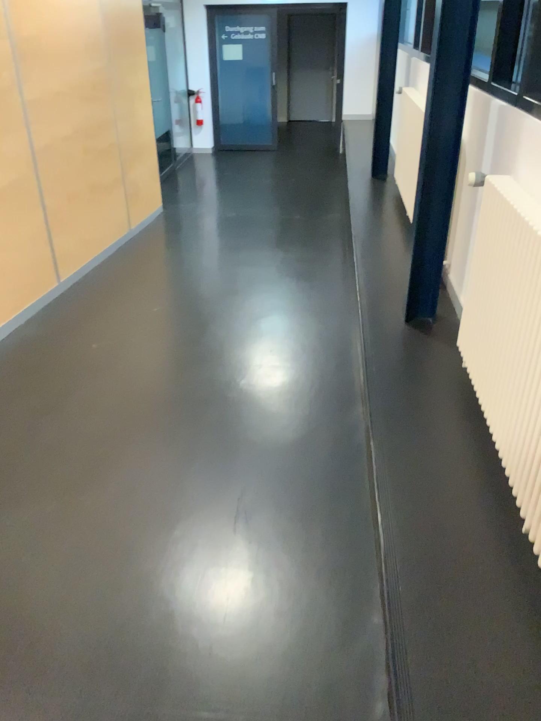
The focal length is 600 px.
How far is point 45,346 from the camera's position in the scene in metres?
3.39

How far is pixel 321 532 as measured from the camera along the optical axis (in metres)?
1.98

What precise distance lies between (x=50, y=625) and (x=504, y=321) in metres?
1.73

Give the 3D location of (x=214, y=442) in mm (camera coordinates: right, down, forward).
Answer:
(-229, 371, 2492)

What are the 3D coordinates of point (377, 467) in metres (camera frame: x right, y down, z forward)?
(0.39, 0.42, 2.18)

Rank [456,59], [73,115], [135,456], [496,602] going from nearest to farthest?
[496,602], [135,456], [456,59], [73,115]

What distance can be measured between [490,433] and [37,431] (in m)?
1.85

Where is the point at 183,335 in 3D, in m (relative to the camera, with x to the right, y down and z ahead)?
(-0.51, -0.10, 3.54)

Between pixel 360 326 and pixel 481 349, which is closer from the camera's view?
pixel 481 349

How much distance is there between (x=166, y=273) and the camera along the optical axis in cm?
462

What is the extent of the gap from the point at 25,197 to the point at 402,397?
2.54 meters

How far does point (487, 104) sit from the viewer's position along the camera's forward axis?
2605 millimetres

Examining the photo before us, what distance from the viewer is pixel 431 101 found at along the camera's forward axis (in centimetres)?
280

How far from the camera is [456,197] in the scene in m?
2.84

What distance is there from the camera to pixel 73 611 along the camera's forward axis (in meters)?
1.70

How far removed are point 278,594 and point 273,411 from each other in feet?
3.51

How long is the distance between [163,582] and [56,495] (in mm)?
623

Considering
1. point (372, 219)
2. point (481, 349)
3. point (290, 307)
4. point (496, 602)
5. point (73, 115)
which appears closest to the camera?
point (496, 602)

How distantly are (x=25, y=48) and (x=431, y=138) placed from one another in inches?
95.3

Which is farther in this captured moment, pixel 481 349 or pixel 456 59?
pixel 456 59

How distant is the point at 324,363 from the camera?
10.3 feet

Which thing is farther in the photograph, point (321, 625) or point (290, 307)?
point (290, 307)

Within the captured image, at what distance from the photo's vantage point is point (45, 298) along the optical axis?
13.3 ft
